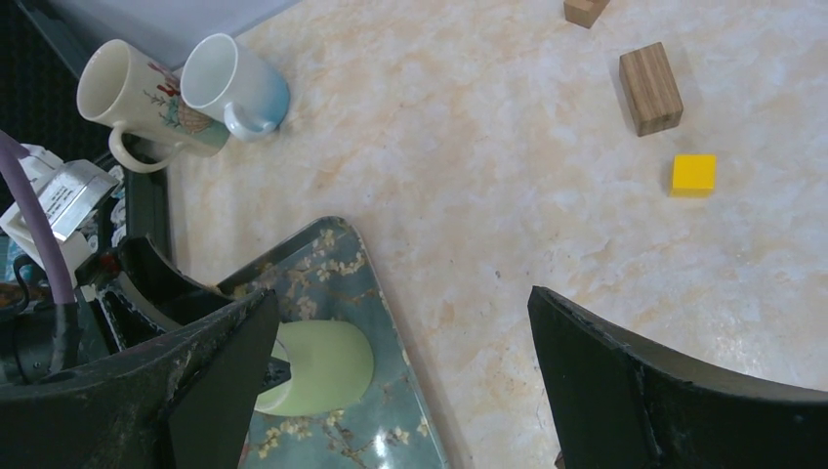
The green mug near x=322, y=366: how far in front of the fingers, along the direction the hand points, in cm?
Close to 5.9 centimeters.
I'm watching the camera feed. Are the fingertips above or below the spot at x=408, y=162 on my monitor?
The fingertips appear below the spot at x=408, y=162 in the picture.
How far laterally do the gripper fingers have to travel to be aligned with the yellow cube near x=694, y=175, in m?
Close to 0.204 meters right.
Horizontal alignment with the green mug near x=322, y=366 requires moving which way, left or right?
left
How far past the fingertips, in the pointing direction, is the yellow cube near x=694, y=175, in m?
Around 0.144 meters forward.
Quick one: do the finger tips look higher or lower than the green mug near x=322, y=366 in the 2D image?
The finger tips are higher in the 2D image.
